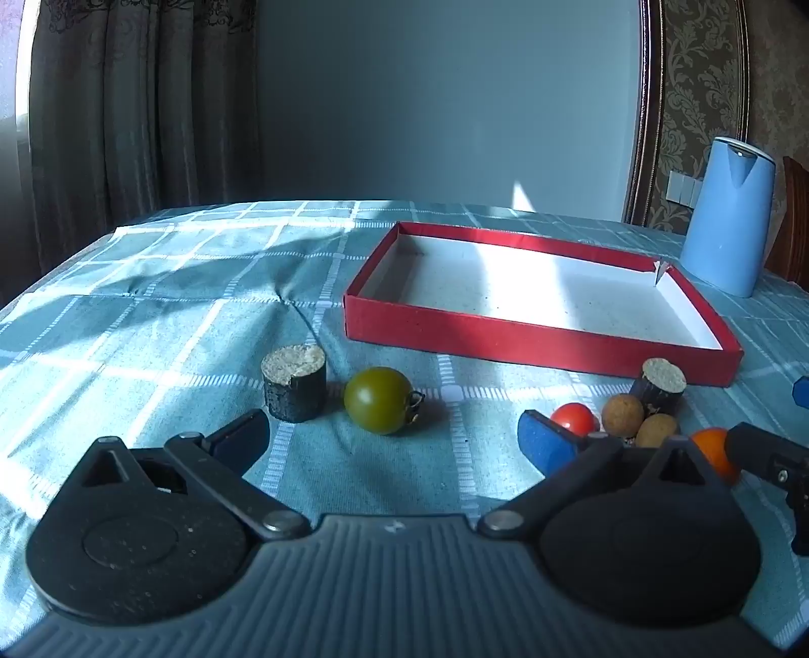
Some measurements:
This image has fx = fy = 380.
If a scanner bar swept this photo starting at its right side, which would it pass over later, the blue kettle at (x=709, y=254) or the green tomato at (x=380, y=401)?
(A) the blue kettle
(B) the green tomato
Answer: B
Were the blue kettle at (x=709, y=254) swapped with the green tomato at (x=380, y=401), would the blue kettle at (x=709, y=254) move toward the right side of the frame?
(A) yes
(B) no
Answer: B
